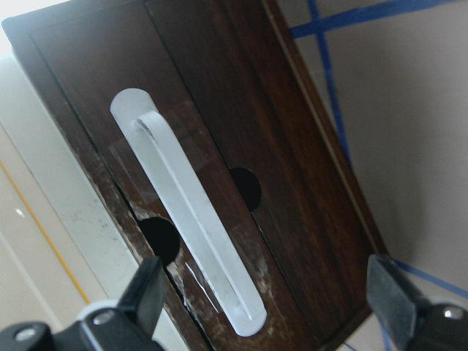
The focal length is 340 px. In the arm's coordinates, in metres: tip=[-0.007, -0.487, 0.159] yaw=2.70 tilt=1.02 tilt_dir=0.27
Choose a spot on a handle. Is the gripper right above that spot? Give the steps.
Handle: pixel (151, 139)
Going straight down, the gripper lands at: (451, 117)
Offset right in the picture ≈ -0.106 m
Offset up in the picture ≈ 0.005 m (measured parallel to the ground, though from here the point appears below the landing spot)
Picture right, in the arm's axes = (cos(yaw), sin(yaw)) = (cos(2.70), sin(2.70)) = (-0.904, 0.427)
Picture up, in the arm's axes = (-sin(yaw), cos(yaw)) = (-0.427, -0.904)
Move = offset right × picture right + offset up × picture up = -0.106 × (-0.904, 0.427) + 0.005 × (-0.427, -0.904) = (0.094, -0.050) m
New position = tip + move = (-0.007, -0.487) + (0.094, -0.050) = (0.087, -0.537) m
Length of the move = √(0.094² + (-0.050)²) = 0.106 m
Lined up (within 0.02 m)? 0.106 ≥ 0.02, so no
